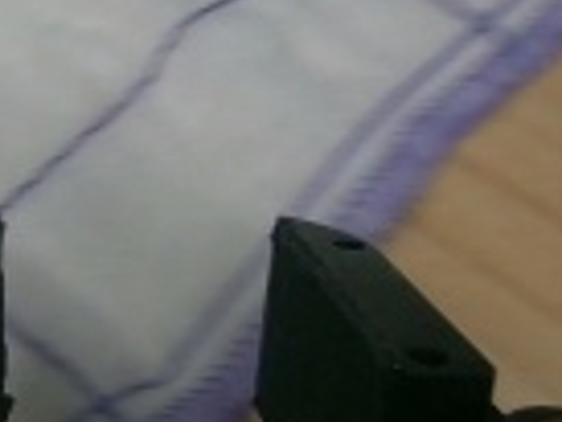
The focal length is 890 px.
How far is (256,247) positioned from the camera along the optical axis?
0.132 metres

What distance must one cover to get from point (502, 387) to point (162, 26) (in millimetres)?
76

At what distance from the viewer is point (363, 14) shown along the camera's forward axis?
161 mm

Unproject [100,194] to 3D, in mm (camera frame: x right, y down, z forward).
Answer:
(-27, -3, 131)

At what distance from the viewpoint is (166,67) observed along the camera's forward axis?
146 mm

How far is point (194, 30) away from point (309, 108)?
0.077 ft

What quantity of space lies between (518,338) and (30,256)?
0.225 feet

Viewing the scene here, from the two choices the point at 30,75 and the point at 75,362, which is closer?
the point at 75,362

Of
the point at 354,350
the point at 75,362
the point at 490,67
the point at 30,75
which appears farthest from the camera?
the point at 490,67

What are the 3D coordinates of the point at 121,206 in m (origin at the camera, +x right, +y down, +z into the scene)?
(-0.023, -0.001, 0.131)

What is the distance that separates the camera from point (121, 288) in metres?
0.124

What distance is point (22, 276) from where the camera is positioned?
0.399ft

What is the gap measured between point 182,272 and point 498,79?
65 mm

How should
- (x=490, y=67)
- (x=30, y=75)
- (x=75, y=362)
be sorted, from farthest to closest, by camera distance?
(x=490, y=67) > (x=30, y=75) > (x=75, y=362)

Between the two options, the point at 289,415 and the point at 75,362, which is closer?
the point at 289,415

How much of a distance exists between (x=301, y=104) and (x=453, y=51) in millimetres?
30

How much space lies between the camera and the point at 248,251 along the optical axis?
131mm

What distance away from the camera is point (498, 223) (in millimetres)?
144

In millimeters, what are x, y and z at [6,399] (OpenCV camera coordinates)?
(-35, 24, 109)

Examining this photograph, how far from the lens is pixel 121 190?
13.2 centimetres

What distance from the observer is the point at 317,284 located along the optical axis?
0.284 feet

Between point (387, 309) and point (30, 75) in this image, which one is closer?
point (387, 309)

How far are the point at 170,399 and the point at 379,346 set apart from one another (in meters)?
0.048
